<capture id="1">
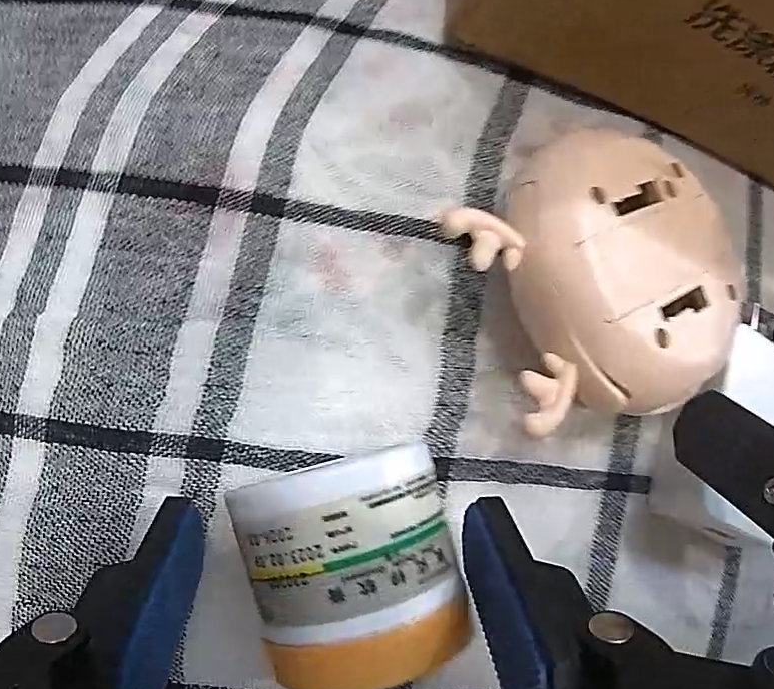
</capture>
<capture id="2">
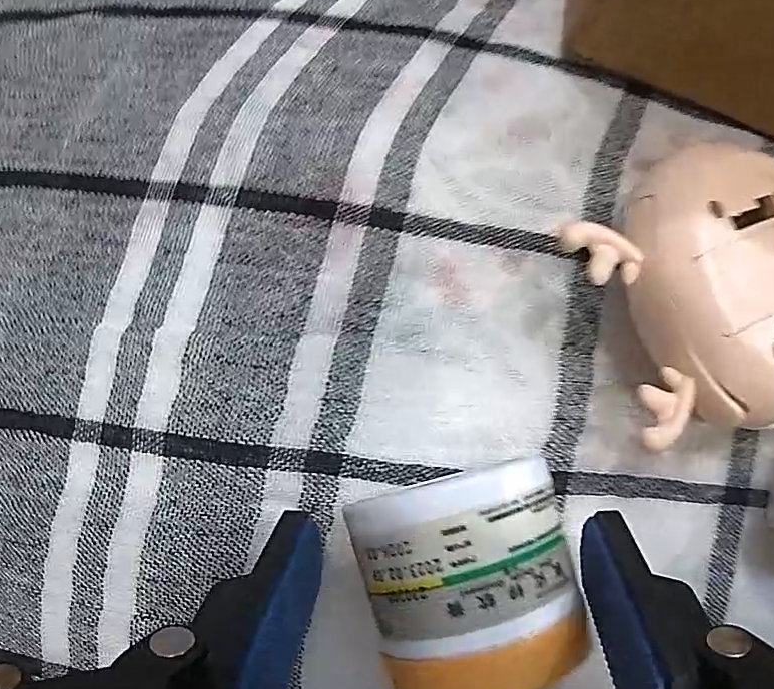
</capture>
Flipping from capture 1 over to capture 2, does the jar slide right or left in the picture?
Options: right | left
right
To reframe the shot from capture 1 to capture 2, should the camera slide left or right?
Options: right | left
left
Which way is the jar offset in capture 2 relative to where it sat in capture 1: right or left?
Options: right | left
right
